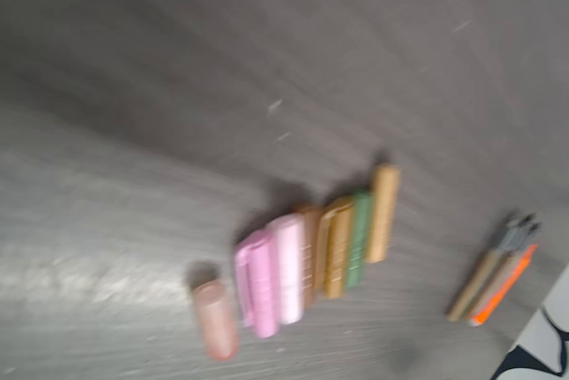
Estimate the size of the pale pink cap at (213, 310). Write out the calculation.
Real span ≈ 3.9 cm
Opposite edges: (206, 282), (227, 359)
Apparent span = √((227 - 206)² + (359 - 282)²) = 80 px
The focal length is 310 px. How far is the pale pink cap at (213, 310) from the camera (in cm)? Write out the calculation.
Depth = focal length × real span / apparent span = 310 × 3.9 / 80 = 15.1 cm
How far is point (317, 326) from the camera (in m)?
0.21
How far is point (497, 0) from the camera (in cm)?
17.2
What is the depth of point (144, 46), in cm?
9.5
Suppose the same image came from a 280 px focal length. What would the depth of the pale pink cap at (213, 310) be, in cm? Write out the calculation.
Depth = focal length × real span / apparent span = 280 × 3.9 / 80 = 13.7 cm
